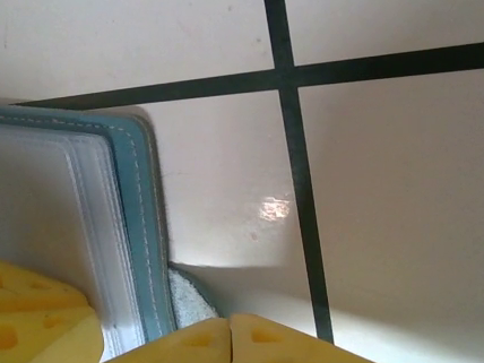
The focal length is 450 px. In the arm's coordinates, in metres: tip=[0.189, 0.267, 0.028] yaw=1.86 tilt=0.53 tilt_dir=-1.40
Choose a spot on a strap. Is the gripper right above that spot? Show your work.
Strap: at (188, 300)
Going straight down, the gripper lands at: (267, 292)
Offset right in the picture ~ -0.021 m
Offset up in the picture ~ -0.008 m
Picture right, in the arm's axes = (cos(yaw), sin(yaw)) = (cos(1.86), sin(1.86)) = (-0.285, 0.958)
Picture up, in the arm's axes = (-sin(yaw), cos(yaw)) = (-0.958, -0.285)
Move = offset right * picture right + offset up * picture up = -0.021 * (-0.285, 0.958) + (-0.008) * (-0.958, -0.285) = (0.014, -0.018) m
Target = tip + move = (0.189, 0.267) + (0.014, -0.018) = (0.203, 0.249) m
Length of the move = sqrt(0.014**2 + (-0.018)**2) = 0.023 m
Lined up (within 0.02 m)? 0.023 >= 0.02, so no
